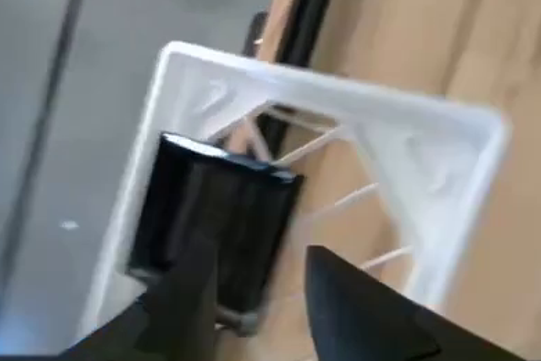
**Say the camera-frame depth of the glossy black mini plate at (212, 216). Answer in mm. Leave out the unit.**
174

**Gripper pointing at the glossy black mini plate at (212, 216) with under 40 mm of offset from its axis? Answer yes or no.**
Yes

